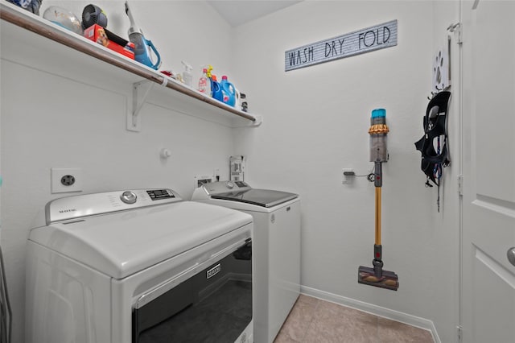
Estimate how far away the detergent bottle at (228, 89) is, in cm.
194.4
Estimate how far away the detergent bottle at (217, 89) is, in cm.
182.0
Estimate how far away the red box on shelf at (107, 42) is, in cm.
103.8
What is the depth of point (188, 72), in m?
1.568
